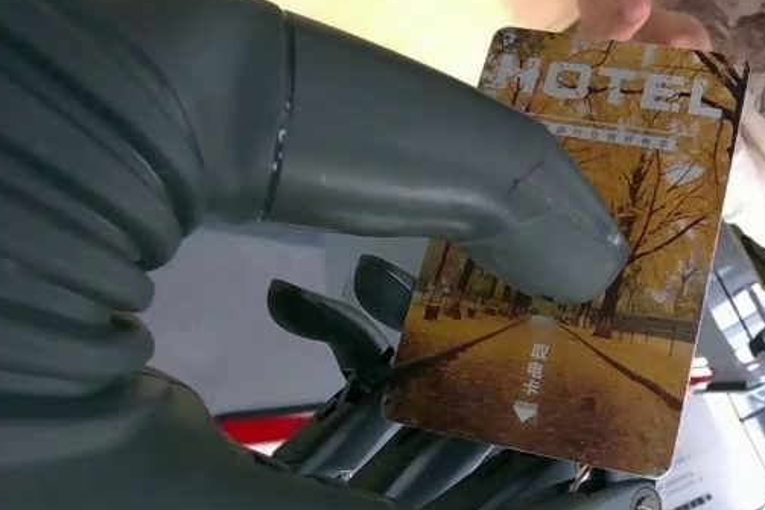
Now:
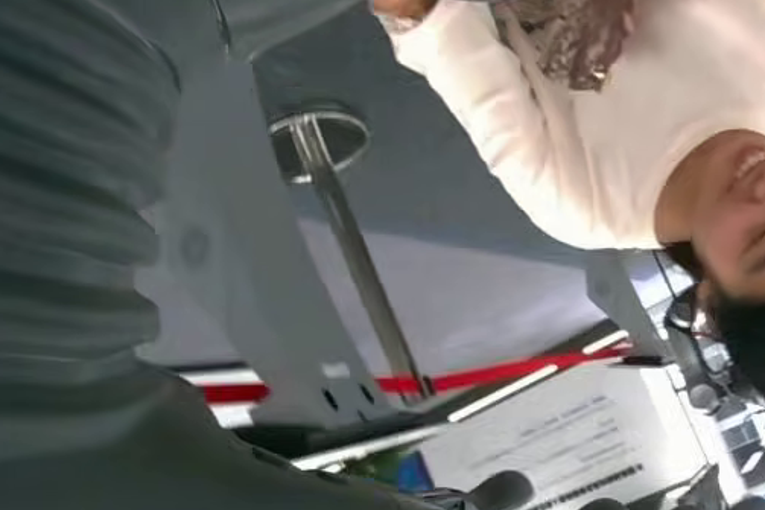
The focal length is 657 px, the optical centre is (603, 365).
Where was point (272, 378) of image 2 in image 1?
hidden
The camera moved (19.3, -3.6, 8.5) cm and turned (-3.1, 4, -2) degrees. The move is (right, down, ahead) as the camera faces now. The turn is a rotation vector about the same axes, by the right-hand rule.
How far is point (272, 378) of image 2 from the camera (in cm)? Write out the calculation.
Same point in image 1: hidden, so can't triangulate
Depth ≈ 132.1 cm
